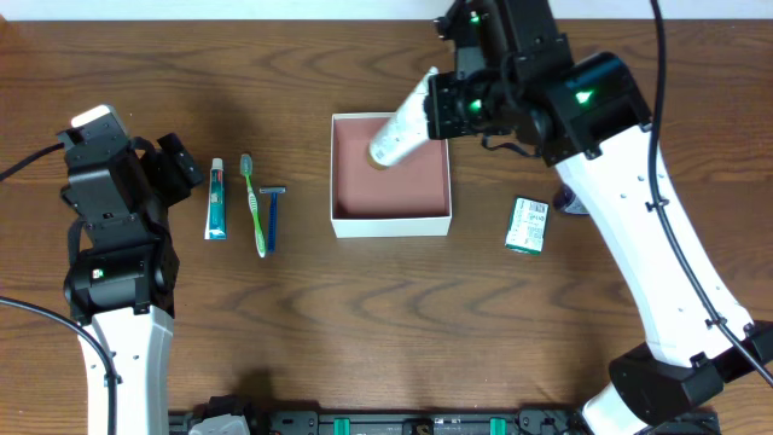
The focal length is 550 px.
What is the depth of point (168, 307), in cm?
50.6
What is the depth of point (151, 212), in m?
0.55
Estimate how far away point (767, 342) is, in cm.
40.5
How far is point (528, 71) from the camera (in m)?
0.45
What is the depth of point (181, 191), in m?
0.64
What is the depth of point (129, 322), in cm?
45.7
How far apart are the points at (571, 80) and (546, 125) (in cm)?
3.8
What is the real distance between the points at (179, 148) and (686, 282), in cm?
53.4
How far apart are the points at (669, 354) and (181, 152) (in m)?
0.54
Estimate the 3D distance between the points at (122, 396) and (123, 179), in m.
0.19
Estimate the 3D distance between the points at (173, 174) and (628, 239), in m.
0.48
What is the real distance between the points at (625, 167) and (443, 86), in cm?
21.2
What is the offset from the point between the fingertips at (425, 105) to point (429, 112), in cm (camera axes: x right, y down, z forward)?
0.3, 1.2, -1.5
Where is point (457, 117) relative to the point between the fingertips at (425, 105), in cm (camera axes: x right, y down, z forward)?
2.6, 3.2, -9.4
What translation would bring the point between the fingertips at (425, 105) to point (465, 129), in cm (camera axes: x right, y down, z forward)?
3.5, 4.3, -8.7
